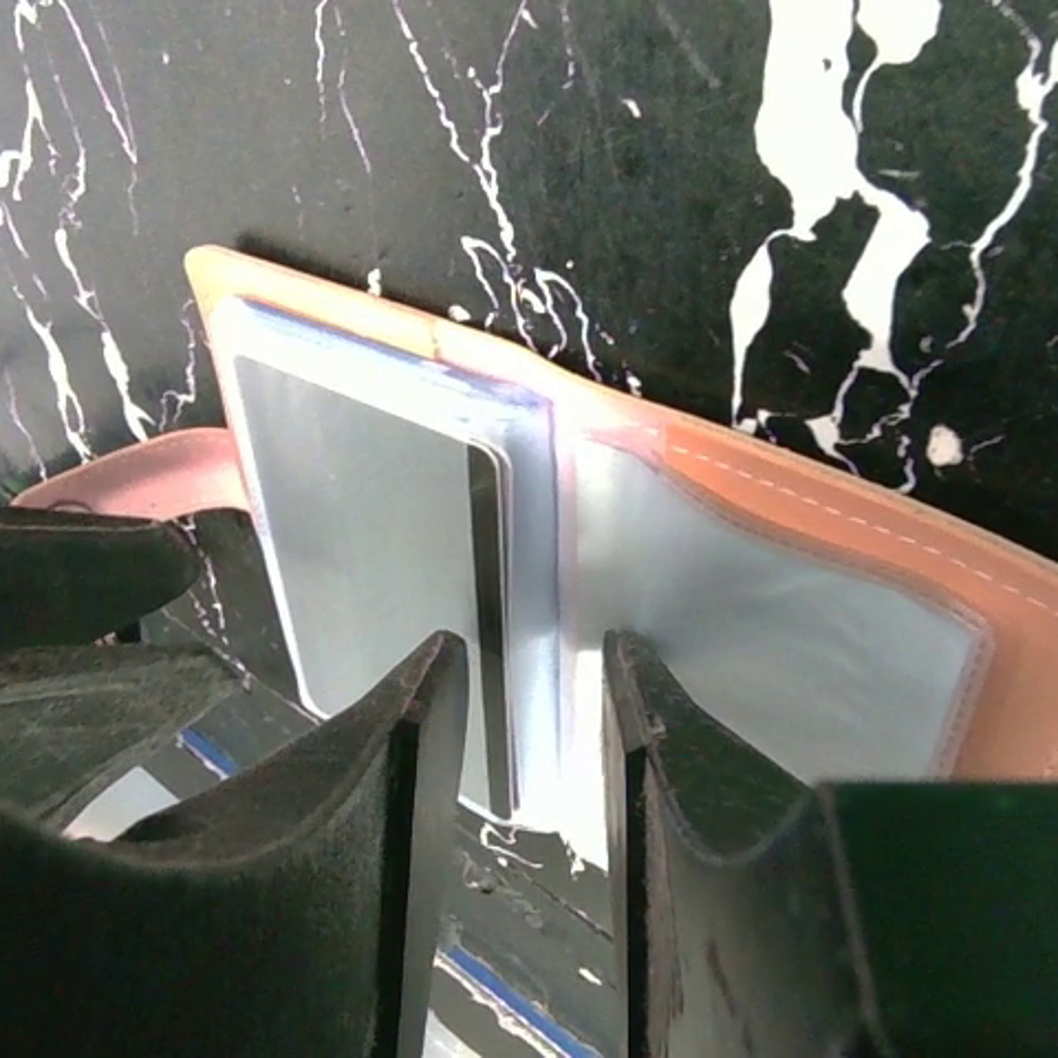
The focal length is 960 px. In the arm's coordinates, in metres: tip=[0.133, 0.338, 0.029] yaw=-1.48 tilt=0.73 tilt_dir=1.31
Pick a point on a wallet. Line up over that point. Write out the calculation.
Wallet: pixel (488, 501)
Going straight down, the gripper lands at: (542, 638)
Error right in the image ≈ -0.007 m
Error up in the image ≈ 0.025 m
Image right, in the arm's axes = (cos(yaw), sin(yaw)) = (cos(-1.48), sin(-1.48)) = (0.091, -0.996)
Image up, in the arm's axes = (-sin(yaw), cos(yaw)) = (0.996, 0.091)
Move = error right * image right + error up * image up = -0.007 * (0.091, -0.996) + 0.025 * (0.996, 0.091) = (0.024, 0.009) m
New position = tip + move = (0.133, 0.338) + (0.024, 0.009) = (0.157, 0.347) m
Distance to move = sqrt(0.024^2 + 0.009^2) = 0.026 m
Lined up to begin with (within 0.02 m)? 0.026 >= 0.02, so no
